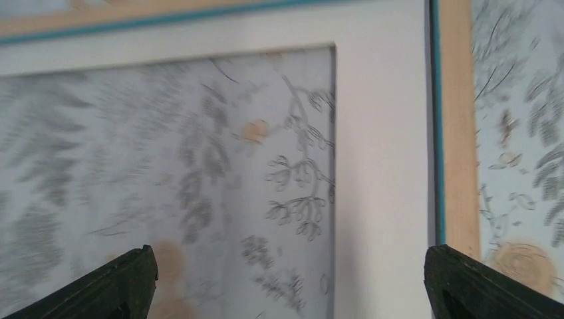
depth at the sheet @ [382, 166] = 6 inches
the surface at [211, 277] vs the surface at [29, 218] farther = the surface at [29, 218]
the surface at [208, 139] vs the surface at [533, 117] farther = the surface at [208, 139]
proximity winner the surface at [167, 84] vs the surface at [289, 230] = the surface at [289, 230]
